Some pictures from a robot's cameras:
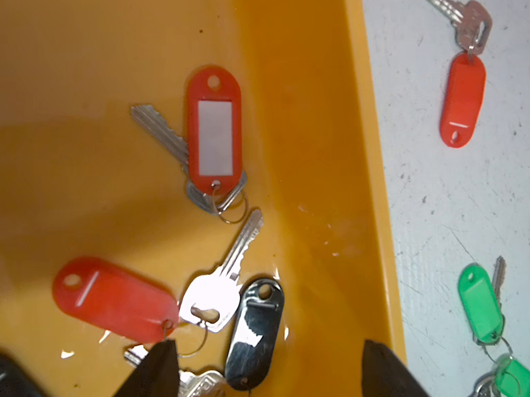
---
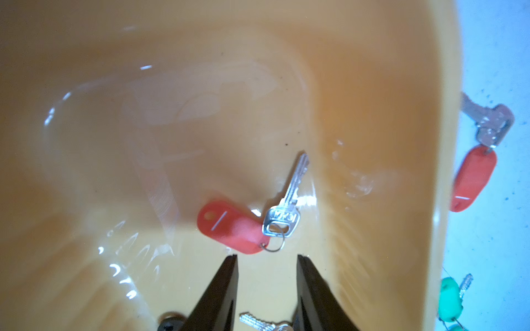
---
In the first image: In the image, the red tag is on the right.
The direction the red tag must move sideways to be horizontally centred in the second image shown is left.
